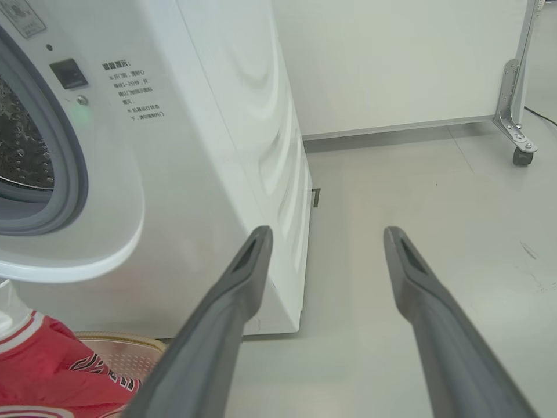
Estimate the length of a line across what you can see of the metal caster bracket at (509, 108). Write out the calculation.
Physical size ≈ 25.3 cm
Edges: (503, 77), (521, 165)
Size in pixels = √((521 − 503)² + (165 − 77)²) = 90 px
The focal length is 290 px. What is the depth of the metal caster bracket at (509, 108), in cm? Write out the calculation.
Depth = focal length × physical size / size in pixels = 290 × 25.3 / 90 = 81.5 cm
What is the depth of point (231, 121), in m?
0.312
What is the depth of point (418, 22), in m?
0.693
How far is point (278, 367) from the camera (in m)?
0.501
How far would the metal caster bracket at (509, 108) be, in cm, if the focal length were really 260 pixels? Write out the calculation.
Depth = focal length × physical size / size in pixels = 260 × 25.3 / 90 = 73.1 cm
